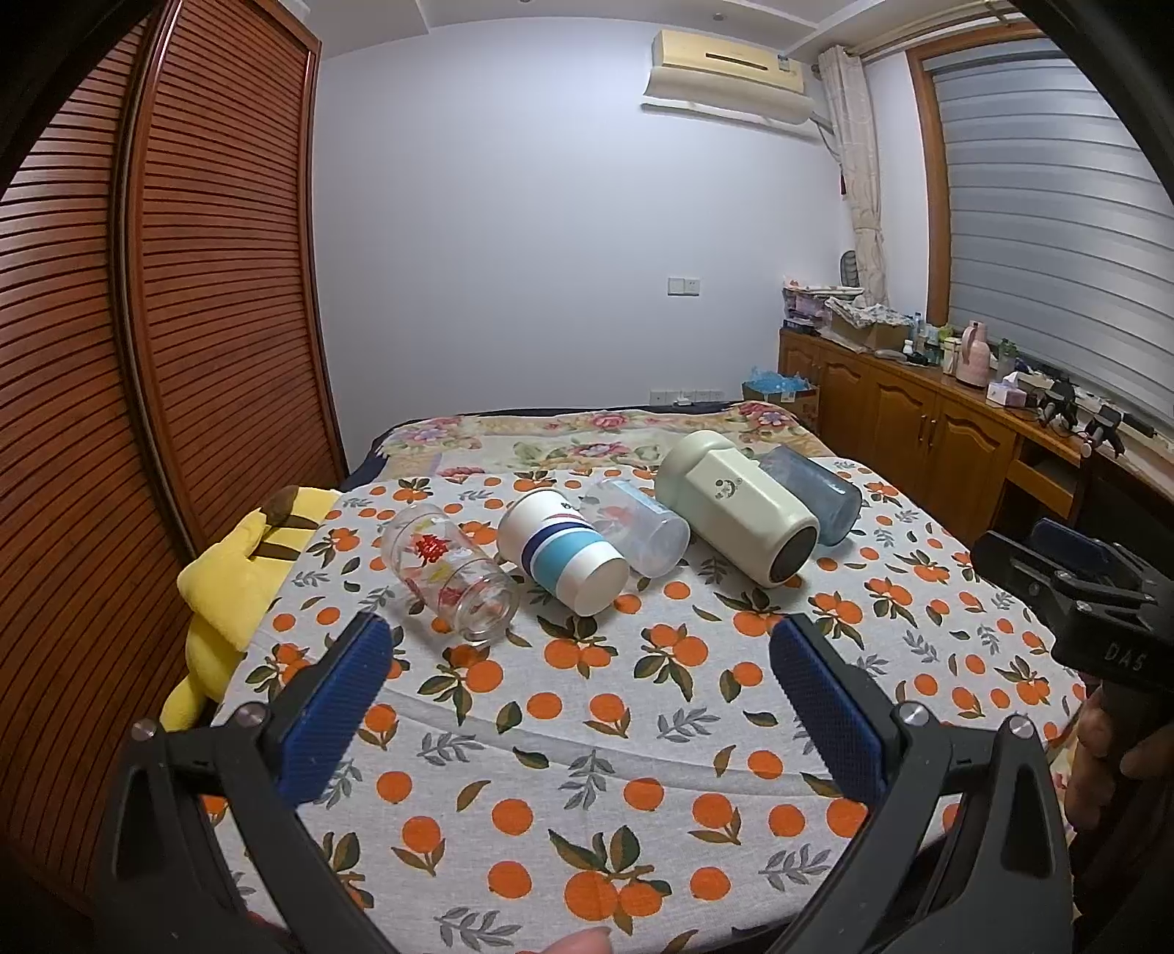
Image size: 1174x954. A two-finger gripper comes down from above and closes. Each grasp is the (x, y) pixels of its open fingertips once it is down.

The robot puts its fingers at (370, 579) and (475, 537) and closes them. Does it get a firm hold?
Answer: Yes

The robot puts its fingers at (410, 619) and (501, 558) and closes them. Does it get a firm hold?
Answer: Yes

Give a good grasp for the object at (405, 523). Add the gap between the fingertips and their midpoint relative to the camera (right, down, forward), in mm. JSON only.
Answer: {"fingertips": [[379, 591], [486, 545]], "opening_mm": 90, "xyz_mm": [-109, 58, 312]}

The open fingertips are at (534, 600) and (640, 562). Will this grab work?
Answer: Yes

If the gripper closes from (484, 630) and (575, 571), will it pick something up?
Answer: No

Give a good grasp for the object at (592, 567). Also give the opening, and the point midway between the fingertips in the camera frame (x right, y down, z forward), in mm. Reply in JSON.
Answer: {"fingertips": [[515, 586], [613, 539]], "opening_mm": 88, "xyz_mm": [-12, 53, 321]}

